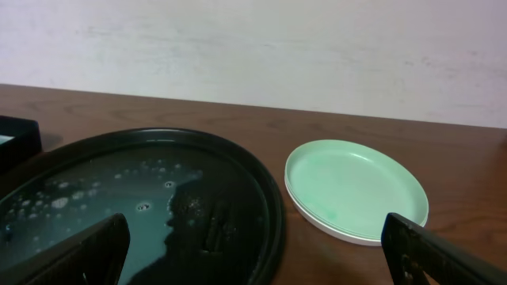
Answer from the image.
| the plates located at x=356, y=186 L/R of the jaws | Right. |
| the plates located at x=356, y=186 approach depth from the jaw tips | 9.6 in. |
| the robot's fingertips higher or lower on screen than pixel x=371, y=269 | Higher. |
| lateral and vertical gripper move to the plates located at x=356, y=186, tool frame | 6.0 in to the right and 5.7 in down. |
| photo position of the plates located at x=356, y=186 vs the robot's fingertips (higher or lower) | Higher. |
